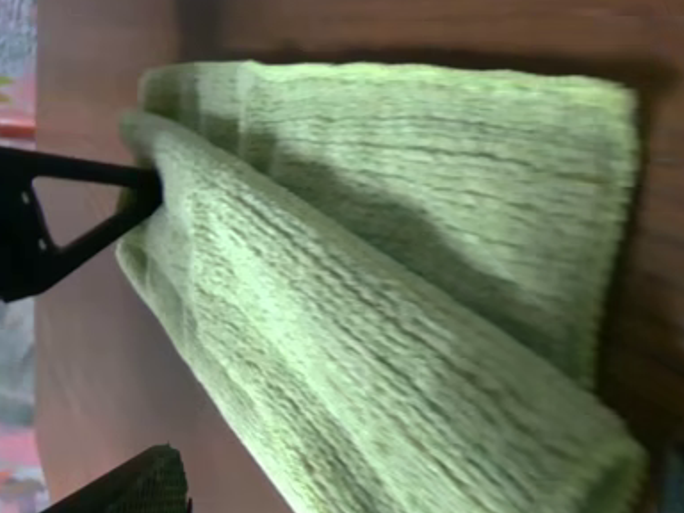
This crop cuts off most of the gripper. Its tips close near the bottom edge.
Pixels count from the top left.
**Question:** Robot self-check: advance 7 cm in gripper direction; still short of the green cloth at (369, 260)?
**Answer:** no

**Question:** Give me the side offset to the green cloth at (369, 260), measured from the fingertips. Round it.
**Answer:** left: 1 cm

